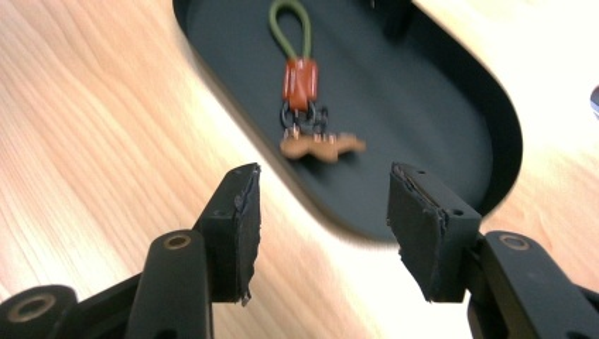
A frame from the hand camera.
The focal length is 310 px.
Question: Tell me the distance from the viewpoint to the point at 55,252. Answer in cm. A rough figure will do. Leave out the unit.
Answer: 21

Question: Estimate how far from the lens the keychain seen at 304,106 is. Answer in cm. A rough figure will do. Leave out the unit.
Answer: 23

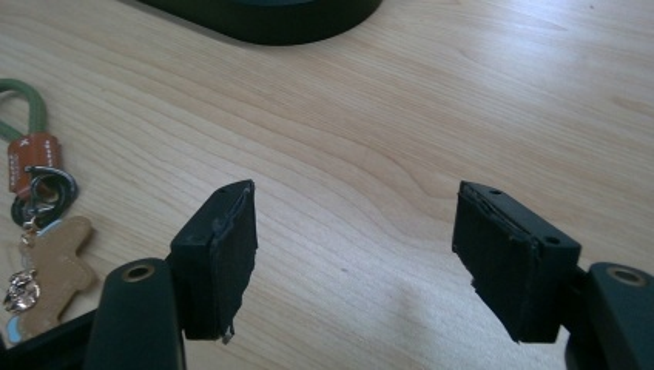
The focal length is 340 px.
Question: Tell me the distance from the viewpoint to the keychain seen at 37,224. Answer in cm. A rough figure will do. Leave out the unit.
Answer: 17

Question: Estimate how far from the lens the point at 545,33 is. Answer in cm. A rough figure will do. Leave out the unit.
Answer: 22

